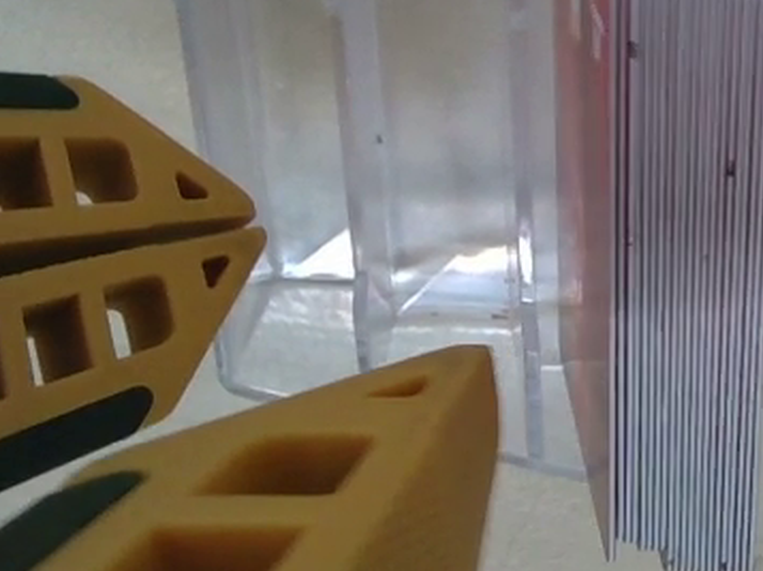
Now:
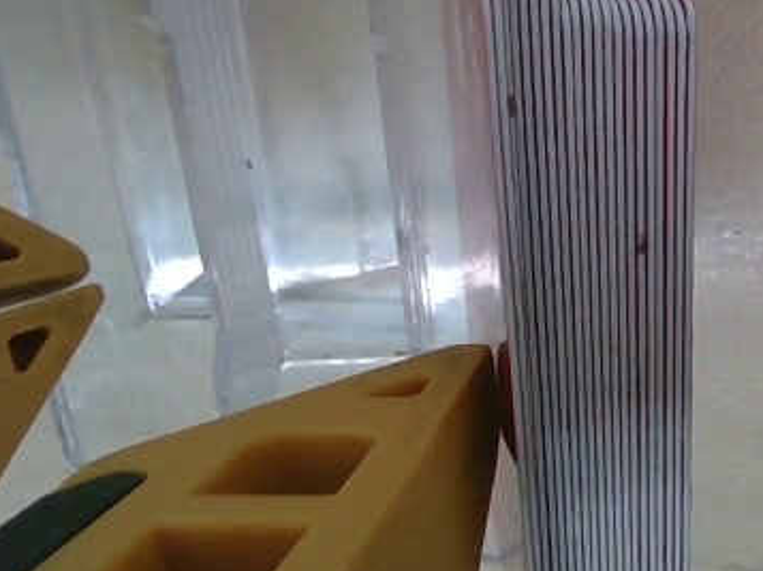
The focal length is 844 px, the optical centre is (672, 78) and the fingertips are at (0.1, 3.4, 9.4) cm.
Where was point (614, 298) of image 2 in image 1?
[706, 214]
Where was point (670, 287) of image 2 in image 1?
[752, 206]
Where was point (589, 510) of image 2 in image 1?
[674, 400]
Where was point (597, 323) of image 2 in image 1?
[691, 235]
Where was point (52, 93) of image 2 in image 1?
[222, 77]
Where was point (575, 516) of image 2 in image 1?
[663, 405]
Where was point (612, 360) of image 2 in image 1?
[701, 268]
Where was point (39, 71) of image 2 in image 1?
[214, 59]
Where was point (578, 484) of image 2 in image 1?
[666, 376]
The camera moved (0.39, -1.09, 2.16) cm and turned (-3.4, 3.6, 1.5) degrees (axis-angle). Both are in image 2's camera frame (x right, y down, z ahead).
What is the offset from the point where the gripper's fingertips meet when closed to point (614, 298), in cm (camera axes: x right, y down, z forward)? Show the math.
Match in image 1: (706, 214)
Lens distortion: small
With the camera's turn undone = (706, 214) rotated by (3.4, -3.6, -1.5) degrees = (656, 163)
Shift in y = 163 − 298 = -135 px
Pixels from centre = 163 − 78 = 85 px
Depth = (focal length × move down − pixels from centre × move ahead) ÷ shift = (844 × (-1.09) − 85 × 2.16) ÷ (-135) = (-919.96 − 183.6) ÷ (-135) = -1103.56 ÷ (-135) = 8.2 cm
Right of the camera = (x − centre x) × depth ÷ focal length = (614 − 672) × 8.2 ÷ 844 = -0.6 cm
Down from the camera = (y − centre y) × depth ÷ focal length = (298 − 78) × 8.2 ÷ 844 = 2.1 cm
Offset = (right, down, depth) − fingertips = (-0.6, 2.1, 8.2) − (0.1, 3.4, 9.4) = (-0.7, -1.3, -1.2) cm
Between the fingers? maybe
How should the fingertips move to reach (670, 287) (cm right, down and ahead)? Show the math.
Match in image 1: (752, 206)
Lens distortion: small
With the camera's turn undone = (752, 206) rotated by (3.4, -3.6, -1.5) degrees = (701, 153)
Shift in y = 153 − 287 = -134 px
Pixels from centre = 153 − 78 = 75 px
Depth = (focal length × move down − pixels from centre × move ahead) ÷ shift = (844 × (-1.09) − 75 × 2.16) ÷ (-134) = (-919.96 − 162) ÷ (-134) = -1081.96 ÷ (-134) = 8.1 cm
Right of the camera = (x − centre x) × depth ÷ focal length = (670 − 672) × 8.1 ÷ 844 = 0.0 cm
Down from the camera = (y − centre y) × depth ÷ focal length = (287 − 78) × 8.1 ÷ 844 = 2.0 cm
Offset = (right, down, depth) − fingertips = (0.0, 2.0, 8.1) − (0.1, 3.4, 9.4) = (-0.1, -1.4, -1.3) cm
Between the fingers? no
